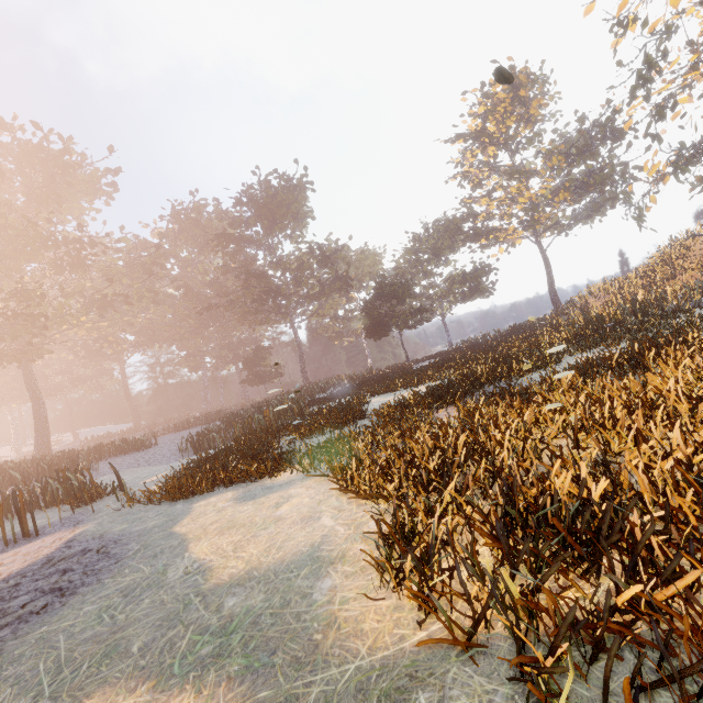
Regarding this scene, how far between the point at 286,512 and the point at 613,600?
397 centimetres

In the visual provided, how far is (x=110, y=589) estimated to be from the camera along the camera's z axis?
4145mm

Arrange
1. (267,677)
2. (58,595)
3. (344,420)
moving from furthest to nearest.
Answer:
(344,420), (58,595), (267,677)

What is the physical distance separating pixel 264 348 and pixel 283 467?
42011 millimetres

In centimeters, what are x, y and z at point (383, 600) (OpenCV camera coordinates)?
(24, 185, 261)

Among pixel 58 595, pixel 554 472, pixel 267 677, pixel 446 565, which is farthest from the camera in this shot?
pixel 58 595

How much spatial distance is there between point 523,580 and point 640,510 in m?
1.15

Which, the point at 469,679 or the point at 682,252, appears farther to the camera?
the point at 682,252

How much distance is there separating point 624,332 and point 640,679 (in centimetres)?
1297

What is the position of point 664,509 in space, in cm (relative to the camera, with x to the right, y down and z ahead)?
(223, 112, 250)

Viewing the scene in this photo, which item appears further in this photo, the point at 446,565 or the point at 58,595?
the point at 58,595

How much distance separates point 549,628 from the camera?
1972 millimetres

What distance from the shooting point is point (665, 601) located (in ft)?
5.82

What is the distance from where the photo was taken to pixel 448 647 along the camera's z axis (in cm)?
206

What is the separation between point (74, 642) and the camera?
3.25 m

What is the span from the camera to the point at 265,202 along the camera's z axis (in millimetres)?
39781

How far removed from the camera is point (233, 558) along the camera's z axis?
402 cm

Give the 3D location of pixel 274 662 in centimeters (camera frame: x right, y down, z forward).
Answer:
(-51, 206, 232)

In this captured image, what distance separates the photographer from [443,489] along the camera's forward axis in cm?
356

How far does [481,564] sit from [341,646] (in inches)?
43.9

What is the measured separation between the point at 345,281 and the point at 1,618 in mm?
38762

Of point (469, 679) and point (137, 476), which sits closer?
point (469, 679)

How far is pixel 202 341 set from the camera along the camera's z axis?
59031 millimetres
